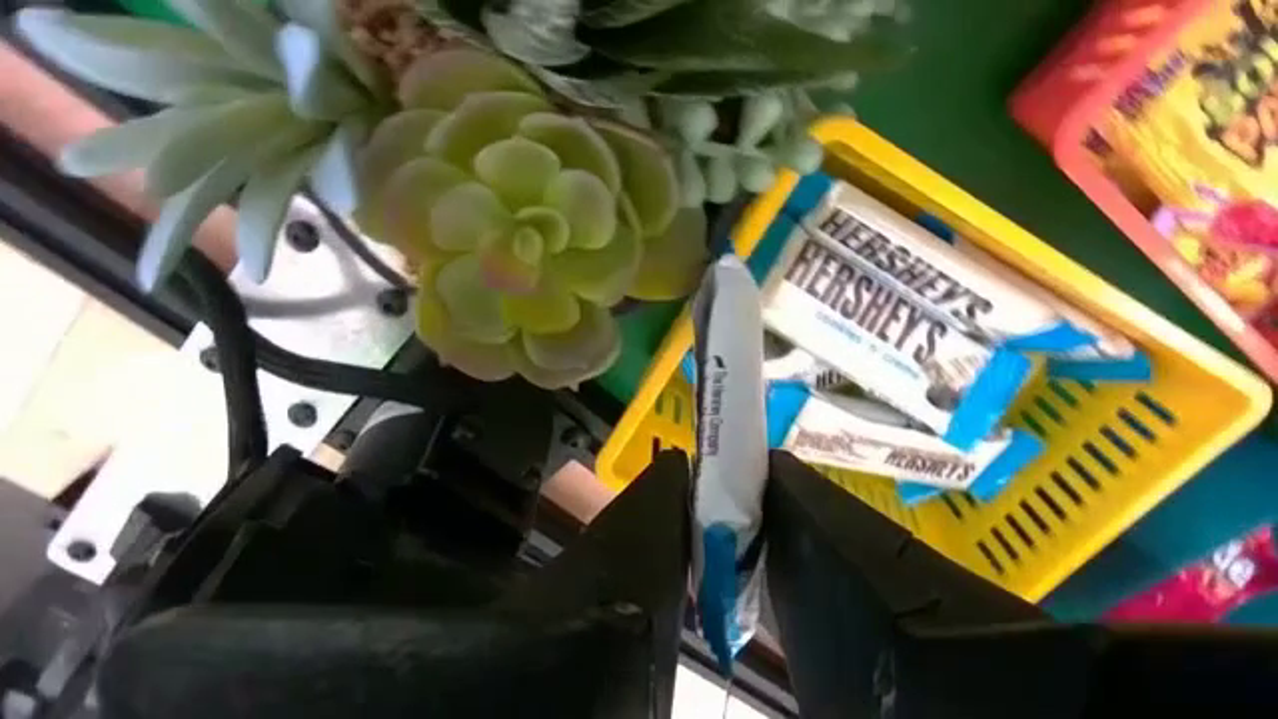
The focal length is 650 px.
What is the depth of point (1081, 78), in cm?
14.4
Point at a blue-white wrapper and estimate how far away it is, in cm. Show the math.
Location: (729, 470)
Edge pixels: (695, 465), (767, 465)
Apparent size = 767 - 695 = 72 px
True size ≈ 1.0 cm
Distance from the camera = focal length * true size / apparent size = 650 * 1.0 / 72 = 9.0 cm
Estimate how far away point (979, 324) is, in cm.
18.1
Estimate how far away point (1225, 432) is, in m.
0.175
